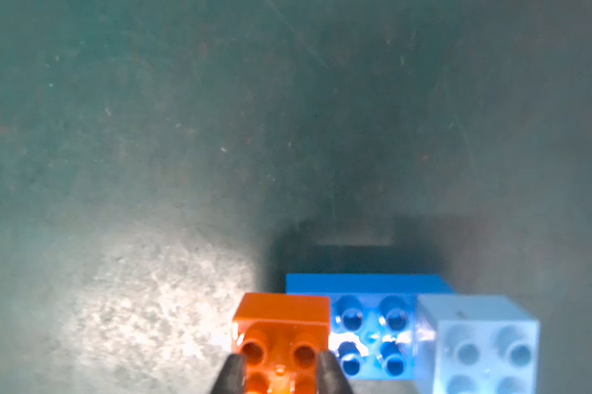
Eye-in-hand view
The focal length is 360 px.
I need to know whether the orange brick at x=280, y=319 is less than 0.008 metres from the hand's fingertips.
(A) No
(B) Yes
A
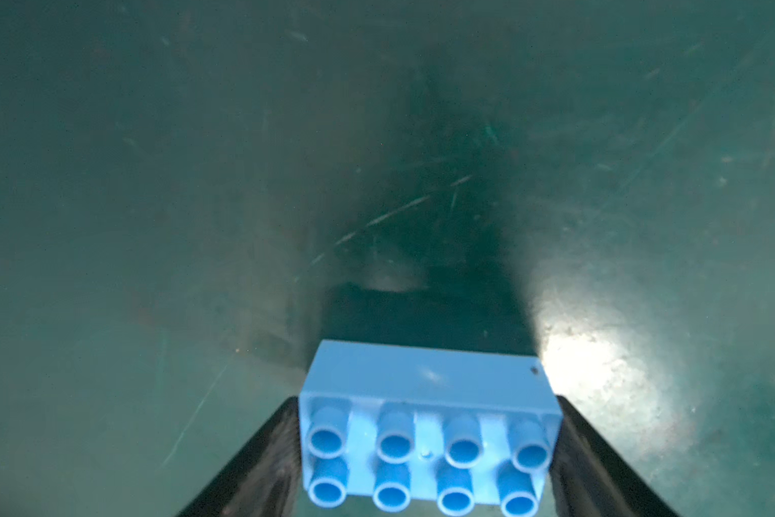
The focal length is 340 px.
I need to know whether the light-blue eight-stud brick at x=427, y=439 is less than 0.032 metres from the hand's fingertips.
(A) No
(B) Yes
B
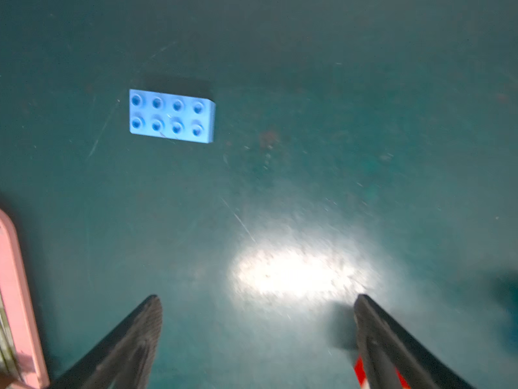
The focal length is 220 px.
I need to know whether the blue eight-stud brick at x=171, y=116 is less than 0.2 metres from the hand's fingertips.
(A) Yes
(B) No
A
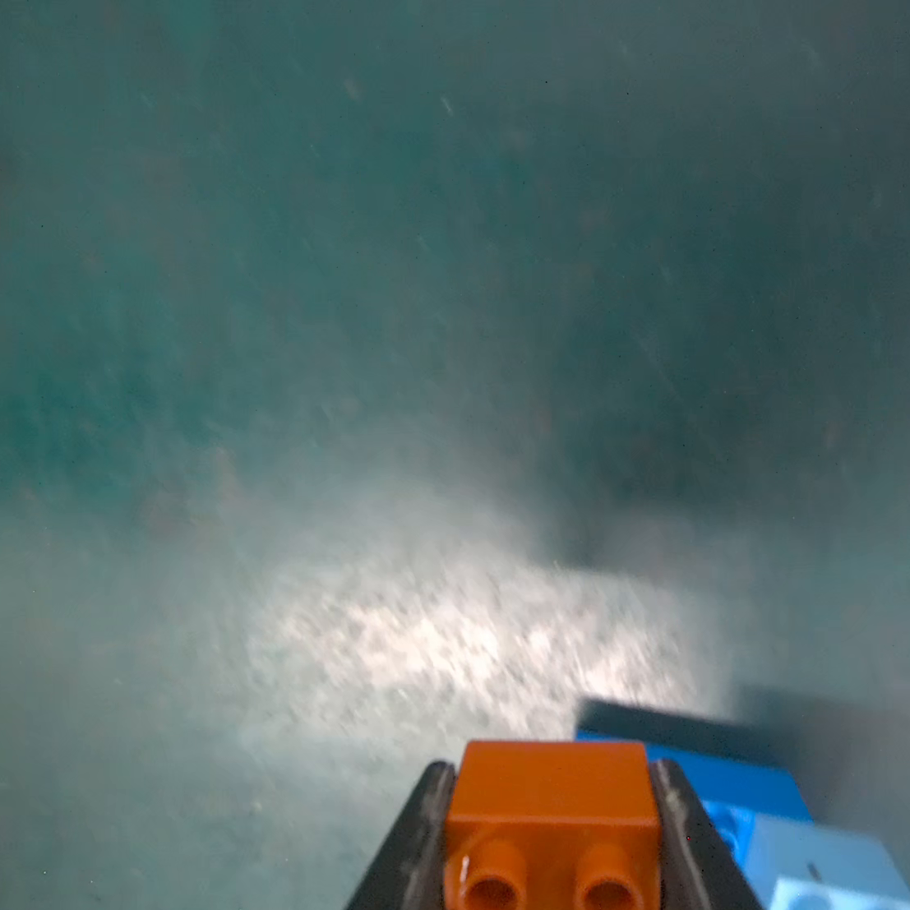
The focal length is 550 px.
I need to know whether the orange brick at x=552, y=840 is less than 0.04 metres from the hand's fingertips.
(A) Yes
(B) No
A
